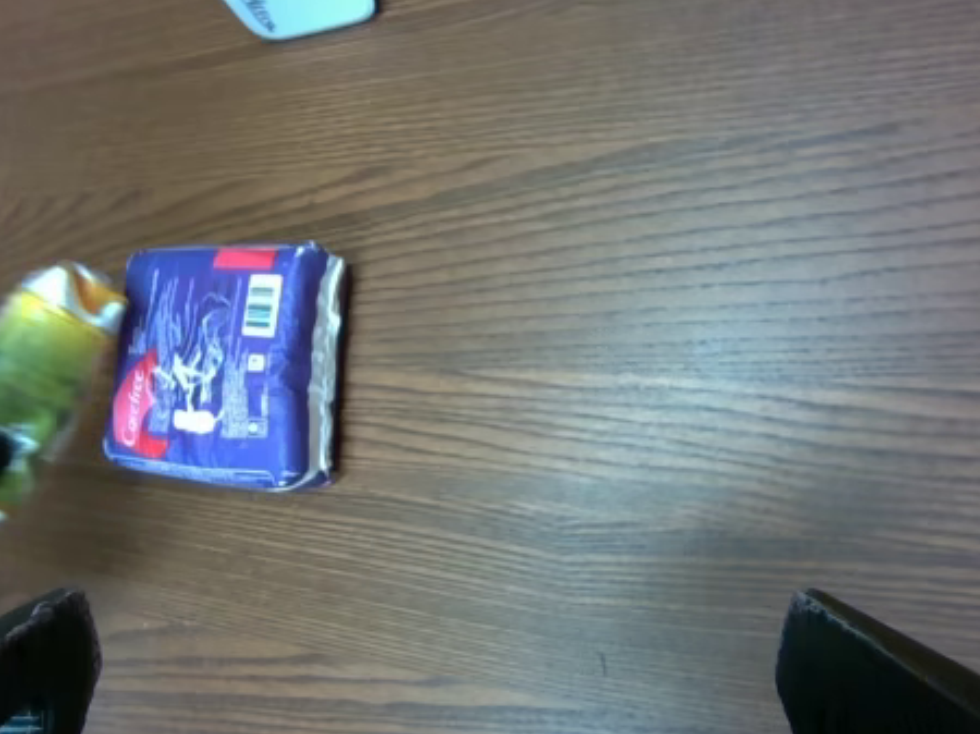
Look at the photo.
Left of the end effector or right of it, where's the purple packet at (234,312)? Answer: left
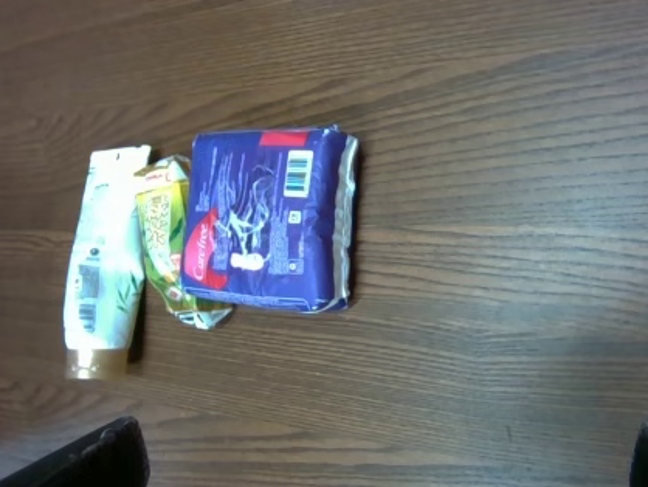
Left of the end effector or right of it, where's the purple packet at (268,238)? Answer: left
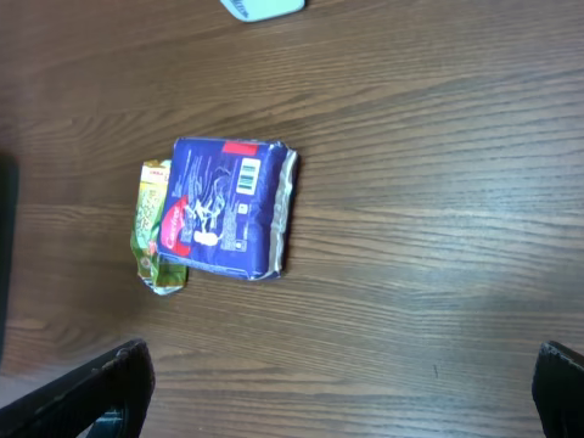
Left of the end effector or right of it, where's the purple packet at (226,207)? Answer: left
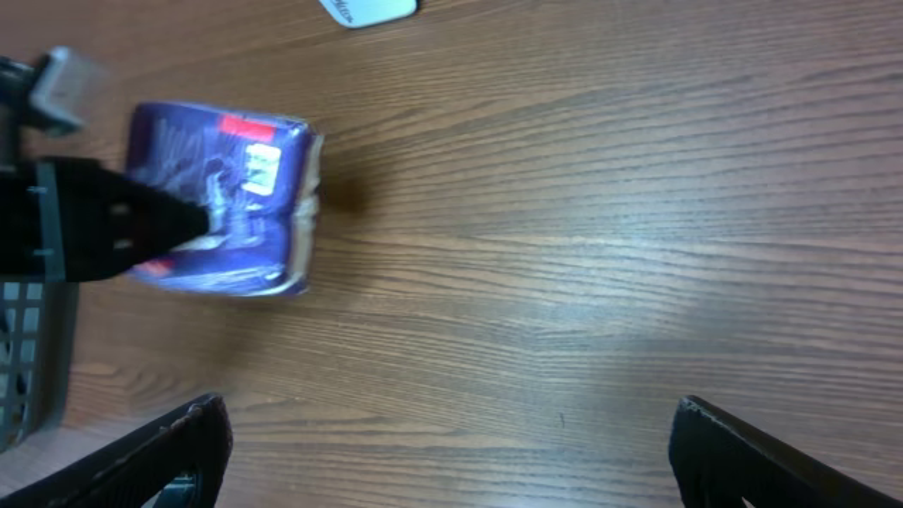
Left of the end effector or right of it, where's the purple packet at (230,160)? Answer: left
